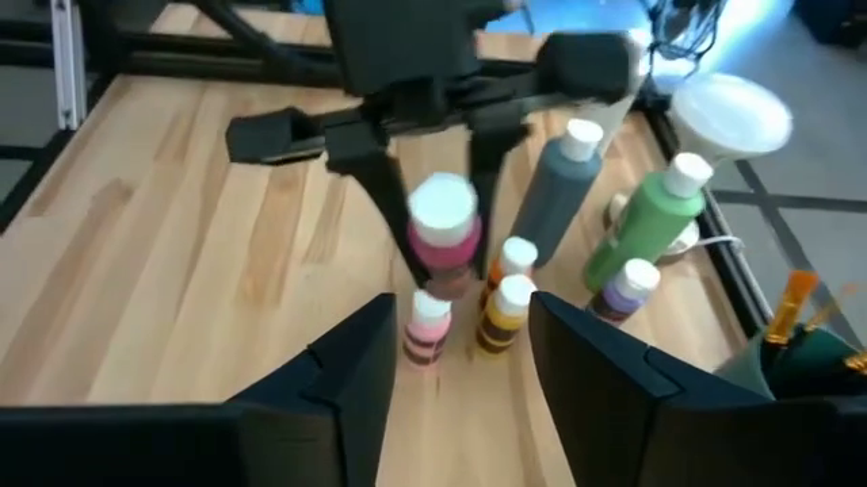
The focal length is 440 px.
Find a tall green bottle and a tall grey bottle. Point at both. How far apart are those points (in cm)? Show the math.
Tall green bottle: at (667, 202), depth ~ 33.6 cm
Tall grey bottle: at (571, 161), depth ~ 34.7 cm
Difference across the image ~ 7.8 cm
Depth difference = 34.7 - 33.6 = 1.1 cm
Total distance = sqrt(difference across the image**2 + depth difference**2) = sqrt(7.8**2 + 1.1**2) = 7.9 cm
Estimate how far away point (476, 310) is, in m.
0.420
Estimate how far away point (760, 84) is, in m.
2.257
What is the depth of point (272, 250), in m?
0.438
